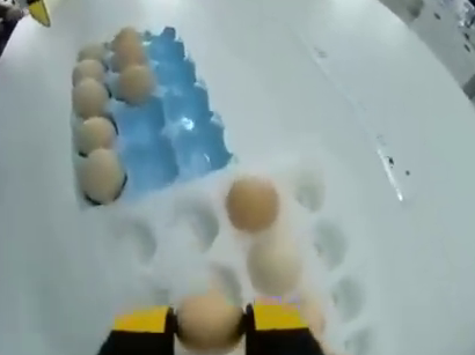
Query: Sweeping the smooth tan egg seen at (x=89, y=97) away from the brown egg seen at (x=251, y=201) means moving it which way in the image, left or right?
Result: Left.
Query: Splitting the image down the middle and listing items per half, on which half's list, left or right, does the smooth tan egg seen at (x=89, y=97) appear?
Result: Left.
